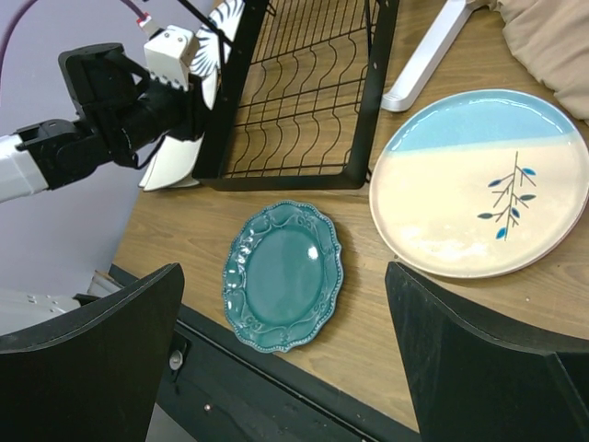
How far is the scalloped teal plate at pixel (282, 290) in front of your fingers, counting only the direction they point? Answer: 0.166 metres
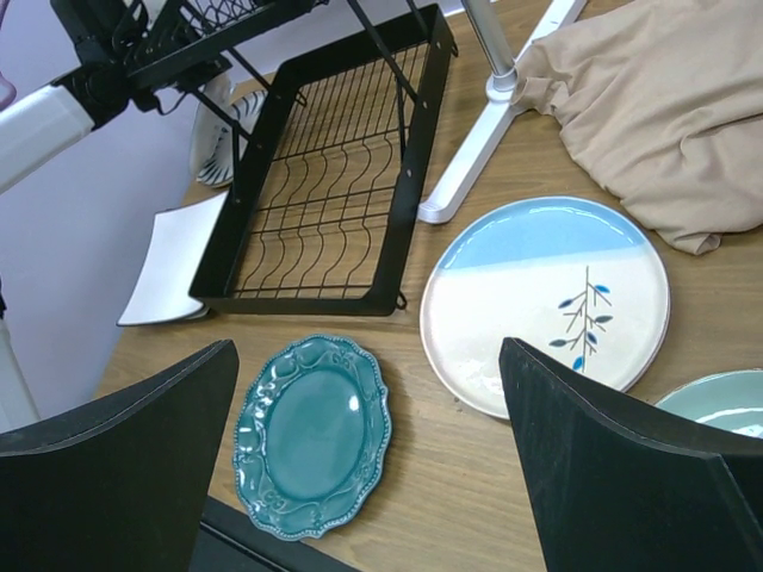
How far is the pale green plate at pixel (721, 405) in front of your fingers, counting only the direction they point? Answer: 0.059 metres
